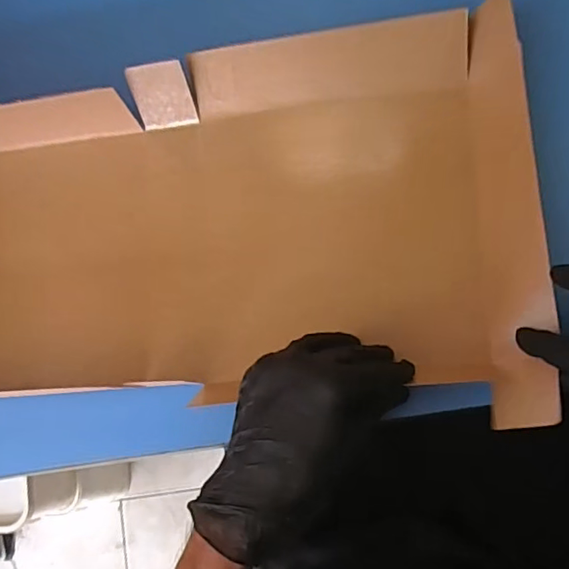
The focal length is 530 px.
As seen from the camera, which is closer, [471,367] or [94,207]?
[471,367]

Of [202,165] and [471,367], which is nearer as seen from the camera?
[471,367]

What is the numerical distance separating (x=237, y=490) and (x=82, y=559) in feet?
3.469

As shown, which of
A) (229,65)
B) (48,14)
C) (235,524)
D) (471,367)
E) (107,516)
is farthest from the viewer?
(107,516)

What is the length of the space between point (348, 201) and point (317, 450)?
0.229m

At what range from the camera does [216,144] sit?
49.4 centimetres

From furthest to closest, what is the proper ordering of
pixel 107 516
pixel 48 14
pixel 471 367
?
pixel 107 516
pixel 48 14
pixel 471 367

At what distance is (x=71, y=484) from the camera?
94.3 centimetres

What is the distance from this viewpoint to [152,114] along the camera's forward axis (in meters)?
0.502

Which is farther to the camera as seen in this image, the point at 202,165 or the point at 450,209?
the point at 202,165

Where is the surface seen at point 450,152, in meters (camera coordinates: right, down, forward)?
(0.132, -0.096, 0.439)

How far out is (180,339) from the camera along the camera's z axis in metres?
0.444

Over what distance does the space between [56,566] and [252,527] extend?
43.45 inches

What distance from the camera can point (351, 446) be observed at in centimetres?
54.0

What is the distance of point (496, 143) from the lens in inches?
16.64

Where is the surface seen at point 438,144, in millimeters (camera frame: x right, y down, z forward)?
(123, -103, 444)

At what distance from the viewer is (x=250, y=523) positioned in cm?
28.8

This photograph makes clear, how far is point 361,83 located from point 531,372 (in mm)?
264

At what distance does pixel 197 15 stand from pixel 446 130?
0.371m

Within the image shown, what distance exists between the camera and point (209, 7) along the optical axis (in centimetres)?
68.6

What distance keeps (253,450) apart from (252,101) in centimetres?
29.9

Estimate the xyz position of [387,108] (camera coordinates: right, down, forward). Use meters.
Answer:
(0.085, -0.132, 0.459)

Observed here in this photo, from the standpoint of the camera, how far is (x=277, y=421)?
0.309 metres
